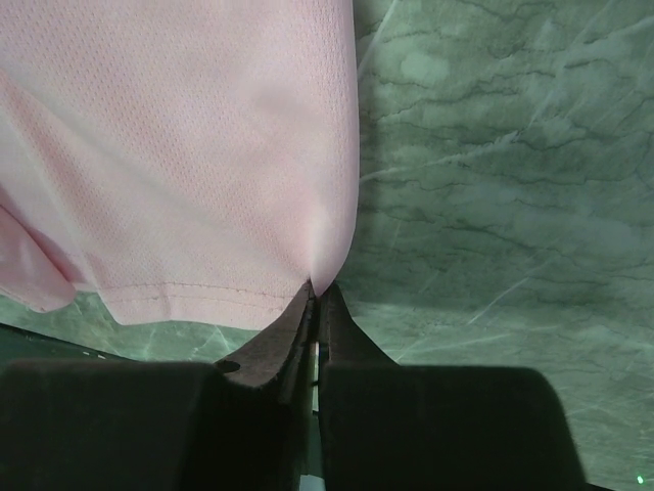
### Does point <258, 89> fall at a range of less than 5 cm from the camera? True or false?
False

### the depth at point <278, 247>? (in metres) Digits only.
0.133

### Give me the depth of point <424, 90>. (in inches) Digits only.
3.6

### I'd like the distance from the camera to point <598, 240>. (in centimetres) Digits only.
10.8

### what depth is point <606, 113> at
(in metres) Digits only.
0.085

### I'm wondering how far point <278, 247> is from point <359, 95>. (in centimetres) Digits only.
5.8

